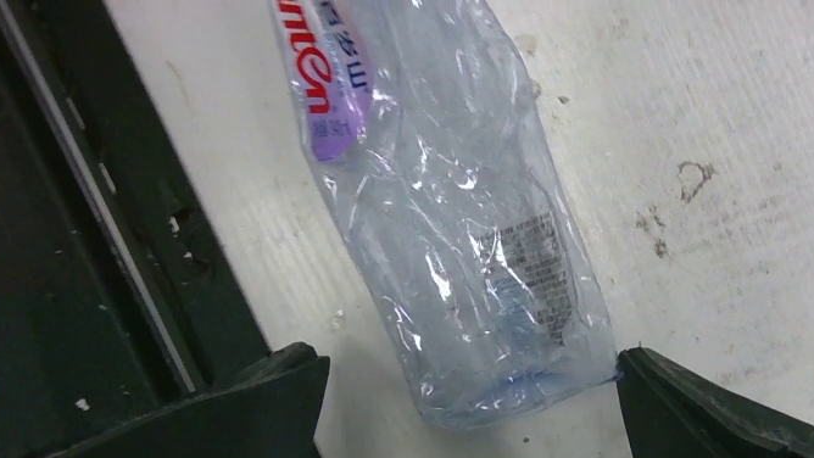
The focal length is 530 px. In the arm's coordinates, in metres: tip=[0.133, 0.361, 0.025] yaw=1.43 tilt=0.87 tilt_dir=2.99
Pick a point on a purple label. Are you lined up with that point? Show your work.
Purple label: pixel (336, 104)
Going straight down, the gripper lands at: (469, 354)
Error right in the image ~ -0.036 m
Error up in the image ~ 0.069 m
Image right, in the arm's axes = (cos(yaw), sin(yaw)) = (cos(1.43), sin(1.43)) = (0.140, 0.990)
Image up, in the arm's axes = (-sin(yaw), cos(yaw)) = (-0.990, 0.140)
Move = error right * image right + error up * image up = -0.036 * (0.140, 0.990) + 0.069 * (-0.990, 0.140) = (-0.073, -0.026) m
Target = tip + move = (0.133, 0.361) + (-0.073, -0.026) = (0.060, 0.335) m
Distance to move = sqrt((-0.073)**2 + (-0.026)**2) = 0.077 m
Lined up (within 0.02 m)? 0.077 >= 0.02, so no
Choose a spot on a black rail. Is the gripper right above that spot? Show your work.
Black rail: pixel (77, 244)
Going straight down, the gripper lands at: (469, 354)
Error right in the image ~ -0.125 m
Error up in the image ~ 0.033 m
Image right, in the arm's axes = (cos(yaw), sin(yaw)) = (cos(1.43), sin(1.43)) = (0.140, 0.990)
Image up, in the arm's axes = (-sin(yaw), cos(yaw)) = (-0.990, 0.140)
Move = error right * image right + error up * image up = -0.125 * (0.140, 0.990) + 0.033 * (-0.990, 0.140) = (-0.050, -0.119) m
Target = tip + move = (0.133, 0.361) + (-0.050, -0.119) = (0.083, 0.242) m
Distance to move = sqrt((-0.050)**2 + (-0.119)**2) = 0.129 m
Lined up (within 0.02 m)? 0.129 >= 0.02, so no
